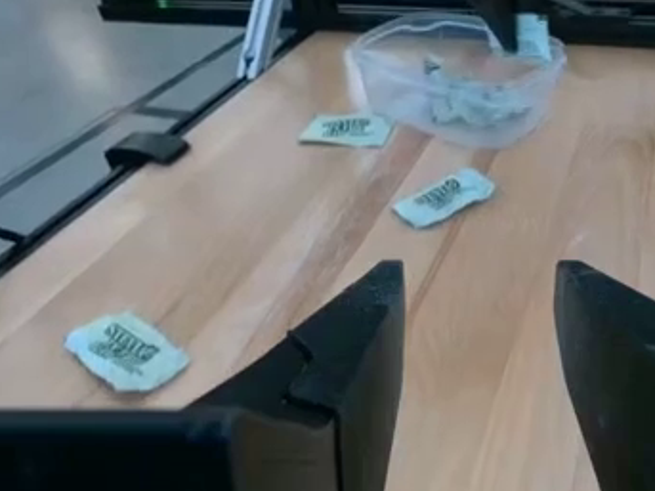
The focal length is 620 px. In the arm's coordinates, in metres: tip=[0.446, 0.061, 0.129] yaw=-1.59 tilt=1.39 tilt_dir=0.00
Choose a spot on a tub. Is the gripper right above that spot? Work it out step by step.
Tub: at (453, 81)
Spot straight below the gripper: below the picture
Offset right in the picture ≈ 0.005 m
Offset up in the picture ≈ 0.278 m
Picture right, in the arm's axes = (cos(yaw), sin(yaw)) = (cos(-1.59), sin(-1.59)) = (-0.019, -1.000)
Picture up, in the arm's axes = (-sin(yaw), cos(yaw)) = (1.000, -0.019)
Move = offset right · picture right + offset up · picture up = 0.005 · (-0.019, -1.000) + 0.278 · (1.000, -0.019) = (0.278, -0.010) m
New position = tip + move = (0.446, 0.061) + (0.278, -0.010) = (0.724, 0.051) m
Distance to move = √(0.278² + (-0.010)²) = 0.278 m
Lined up (within 0.02 m)? 0.278 ≥ 0.02, so no
